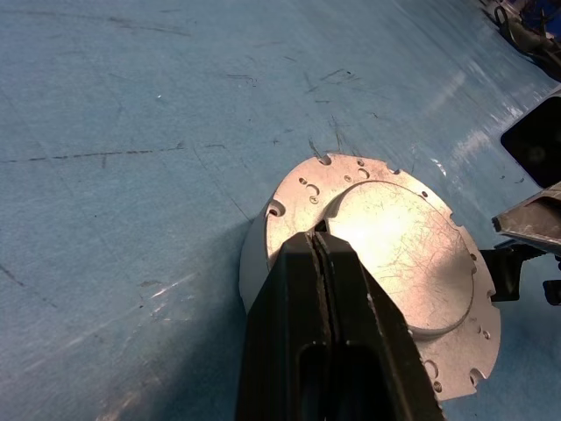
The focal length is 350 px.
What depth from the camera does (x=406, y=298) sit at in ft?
0.34

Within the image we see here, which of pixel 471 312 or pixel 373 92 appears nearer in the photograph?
pixel 471 312

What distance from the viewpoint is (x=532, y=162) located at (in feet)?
0.58

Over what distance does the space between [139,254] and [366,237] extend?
77 mm

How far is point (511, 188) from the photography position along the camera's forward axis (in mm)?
315

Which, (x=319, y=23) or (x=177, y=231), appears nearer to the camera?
(x=177, y=231)

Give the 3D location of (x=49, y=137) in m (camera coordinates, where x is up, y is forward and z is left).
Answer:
(0.029, 0.129, 0.086)

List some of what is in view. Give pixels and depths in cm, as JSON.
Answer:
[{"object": "lid", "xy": [398, 254], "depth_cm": 11.3}]

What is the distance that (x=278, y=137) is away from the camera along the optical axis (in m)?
0.19

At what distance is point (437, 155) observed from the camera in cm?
27.9

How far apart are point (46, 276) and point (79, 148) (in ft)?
0.17

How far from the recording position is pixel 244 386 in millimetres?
58

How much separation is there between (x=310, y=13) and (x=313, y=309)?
0.33 meters

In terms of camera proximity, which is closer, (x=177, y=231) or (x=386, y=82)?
(x=177, y=231)

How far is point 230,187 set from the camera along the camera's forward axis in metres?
0.16

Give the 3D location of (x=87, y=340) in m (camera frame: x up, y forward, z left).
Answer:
(-0.037, 0.099, 0.055)

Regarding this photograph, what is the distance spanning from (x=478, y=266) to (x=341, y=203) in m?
0.06

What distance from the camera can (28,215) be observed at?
110 mm
